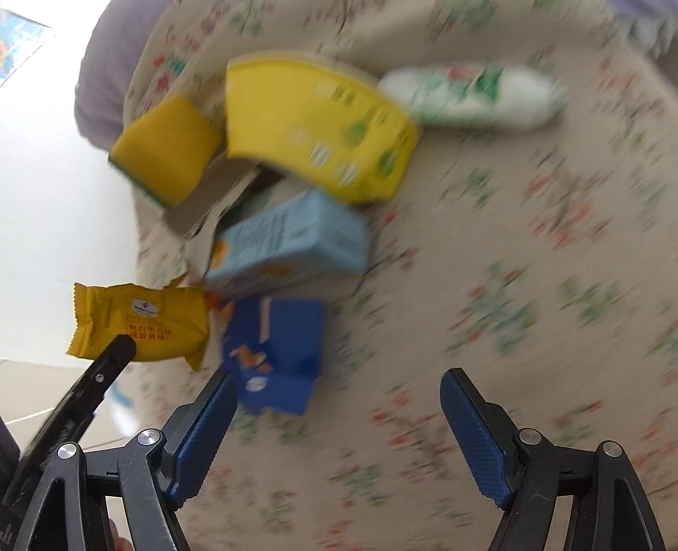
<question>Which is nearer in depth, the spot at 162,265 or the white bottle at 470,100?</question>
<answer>The white bottle at 470,100</answer>
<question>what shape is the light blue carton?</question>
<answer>rectangular box</answer>
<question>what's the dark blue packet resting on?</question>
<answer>a floral-patterned cloth</answer>
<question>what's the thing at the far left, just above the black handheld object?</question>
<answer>It's a sealed yellow snack-style wrapper with printed writing on it.</answer>
